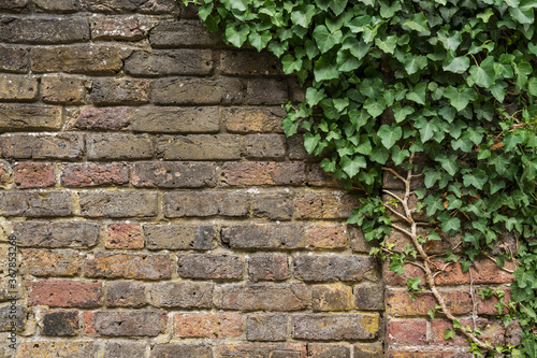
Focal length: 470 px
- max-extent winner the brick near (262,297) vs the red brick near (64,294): brick
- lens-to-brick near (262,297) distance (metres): 1.22
